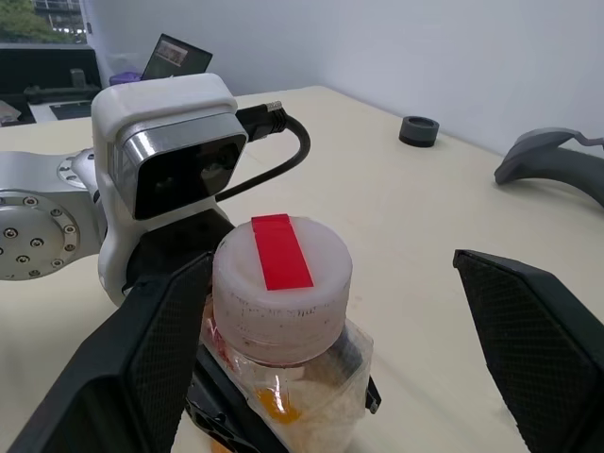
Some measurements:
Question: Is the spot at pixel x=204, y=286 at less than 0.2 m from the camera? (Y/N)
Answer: Y

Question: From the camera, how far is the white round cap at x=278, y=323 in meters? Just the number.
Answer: 0.093

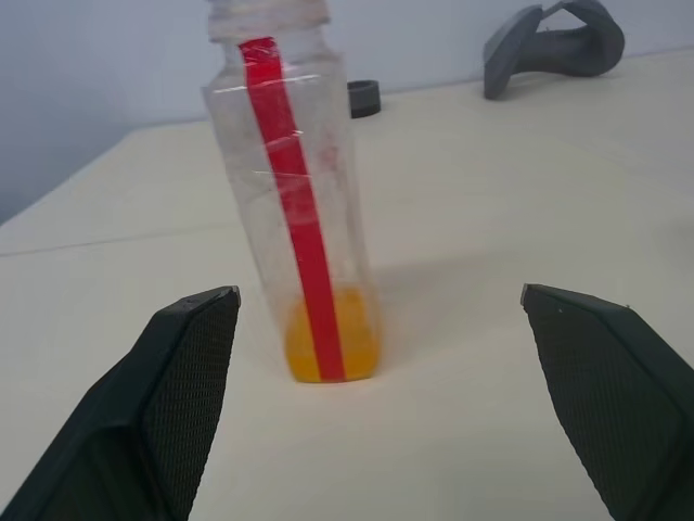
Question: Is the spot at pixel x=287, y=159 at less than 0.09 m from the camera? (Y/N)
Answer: N

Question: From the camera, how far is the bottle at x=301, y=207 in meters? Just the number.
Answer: 0.162

